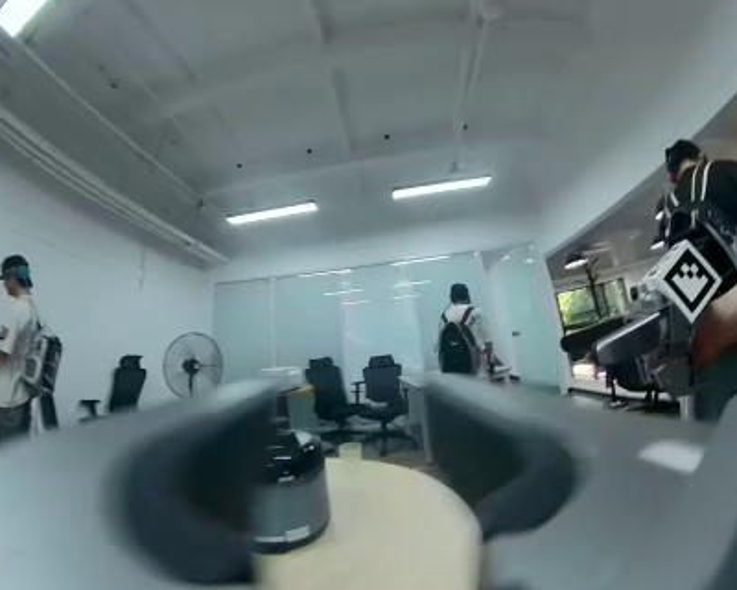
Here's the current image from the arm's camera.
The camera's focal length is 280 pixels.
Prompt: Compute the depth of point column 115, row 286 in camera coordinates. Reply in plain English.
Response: From the viewpoint of this photo, point column 115, row 286 is 276 cm away.

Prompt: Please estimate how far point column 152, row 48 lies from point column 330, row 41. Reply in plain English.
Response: As the crow flies, point column 152, row 48 to point column 330, row 41 is 182 cm.

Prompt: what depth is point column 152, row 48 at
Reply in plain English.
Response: From the viewpoint of this photo, point column 152, row 48 is 158 cm away.

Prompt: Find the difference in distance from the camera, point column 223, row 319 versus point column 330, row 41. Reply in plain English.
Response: In this image, point column 223, row 319 is behind point column 330, row 41 by roughly 252 cm.

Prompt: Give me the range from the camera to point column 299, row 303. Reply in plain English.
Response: The depth of point column 299, row 303 is 448 cm.

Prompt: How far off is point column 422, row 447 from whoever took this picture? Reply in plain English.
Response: The distance from the camera to point column 422, row 447 is 311 cm.

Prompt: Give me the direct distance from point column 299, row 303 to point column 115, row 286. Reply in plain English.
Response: A string stretched from point column 299, row 303 to point column 115, row 286 would measure 267 cm.

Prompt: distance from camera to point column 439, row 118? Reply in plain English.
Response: Point column 439, row 118 lies at roughly 322 cm from the camera.

